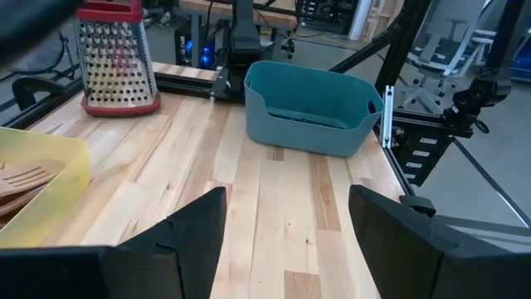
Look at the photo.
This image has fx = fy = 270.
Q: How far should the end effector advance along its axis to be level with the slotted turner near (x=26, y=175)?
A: 244 mm
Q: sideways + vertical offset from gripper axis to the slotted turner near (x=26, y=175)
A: 351 mm left / 104 mm down
